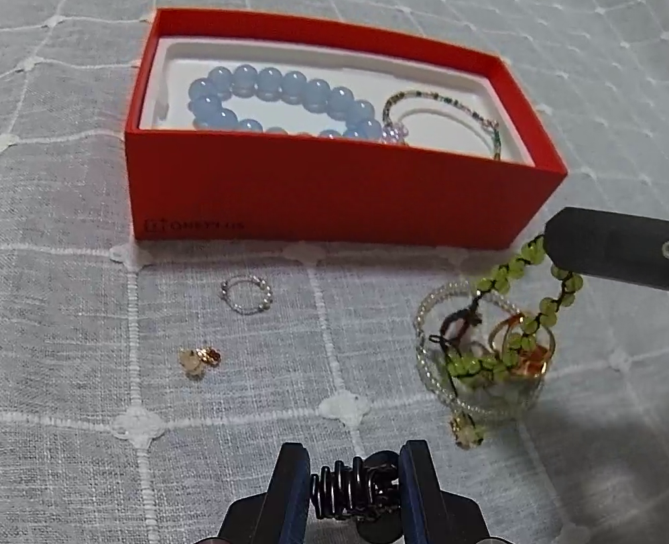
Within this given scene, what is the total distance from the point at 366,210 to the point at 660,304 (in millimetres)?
190

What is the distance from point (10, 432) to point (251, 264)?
113mm

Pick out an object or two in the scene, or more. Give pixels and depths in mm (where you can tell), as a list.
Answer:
- small silver ring (245,294)
- blue bead bracelet (278,102)
- red box (332,199): 193 mm
- thin multicoloured bangle (446,119)
- gold earring (200,361): 166 mm
- grey quilted bed cover (23,206): 183 mm

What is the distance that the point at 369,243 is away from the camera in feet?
0.72

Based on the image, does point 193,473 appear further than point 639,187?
No

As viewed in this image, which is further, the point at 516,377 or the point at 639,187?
the point at 639,187

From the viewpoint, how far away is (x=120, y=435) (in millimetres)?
143

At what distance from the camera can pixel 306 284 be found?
19.7 cm

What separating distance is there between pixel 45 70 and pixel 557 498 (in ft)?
1.13

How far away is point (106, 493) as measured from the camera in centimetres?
13.0

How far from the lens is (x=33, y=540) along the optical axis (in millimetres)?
114

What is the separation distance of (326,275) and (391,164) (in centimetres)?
5.3

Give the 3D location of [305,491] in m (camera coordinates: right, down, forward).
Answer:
(-0.007, 0.049, 0.103)

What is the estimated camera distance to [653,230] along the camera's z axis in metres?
0.11

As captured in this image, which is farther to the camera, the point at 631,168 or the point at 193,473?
the point at 631,168

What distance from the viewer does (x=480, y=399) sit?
0.601 feet

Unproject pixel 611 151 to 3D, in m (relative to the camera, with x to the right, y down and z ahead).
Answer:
(0.220, -0.102, 0.343)

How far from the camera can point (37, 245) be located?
0.17m
